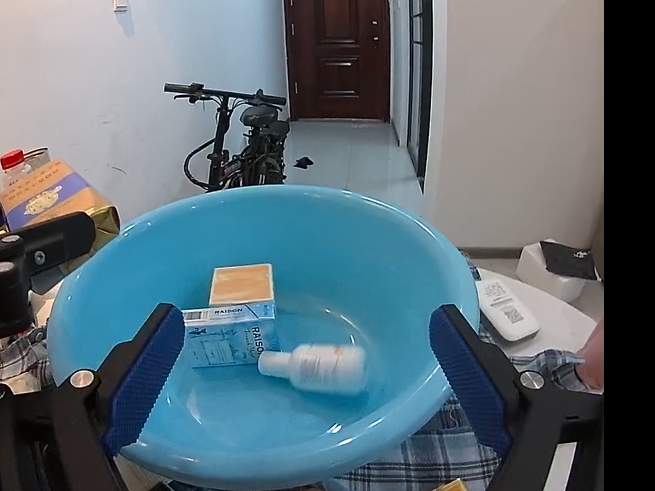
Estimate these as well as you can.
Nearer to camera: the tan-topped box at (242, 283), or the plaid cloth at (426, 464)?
The plaid cloth

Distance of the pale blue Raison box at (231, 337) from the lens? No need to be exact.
11 inches

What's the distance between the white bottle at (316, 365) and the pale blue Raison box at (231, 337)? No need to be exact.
3 inches

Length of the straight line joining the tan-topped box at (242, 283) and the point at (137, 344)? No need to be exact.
9 inches

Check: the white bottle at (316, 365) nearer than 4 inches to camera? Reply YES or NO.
NO

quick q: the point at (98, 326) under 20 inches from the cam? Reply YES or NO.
YES

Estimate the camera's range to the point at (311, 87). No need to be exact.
145 inches

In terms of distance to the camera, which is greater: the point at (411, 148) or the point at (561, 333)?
The point at (411, 148)

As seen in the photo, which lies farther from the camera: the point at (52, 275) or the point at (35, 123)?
The point at (35, 123)

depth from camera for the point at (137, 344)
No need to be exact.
4 inches

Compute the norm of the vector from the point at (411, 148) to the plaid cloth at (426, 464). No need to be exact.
113 inches

